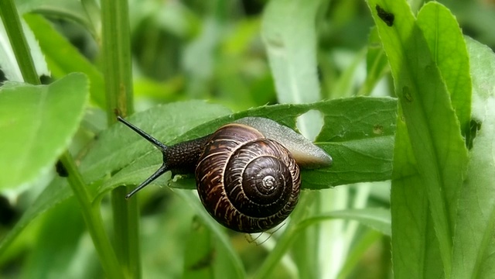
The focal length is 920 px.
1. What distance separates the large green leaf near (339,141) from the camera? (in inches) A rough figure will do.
7 inches.
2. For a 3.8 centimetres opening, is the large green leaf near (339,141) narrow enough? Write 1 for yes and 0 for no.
1
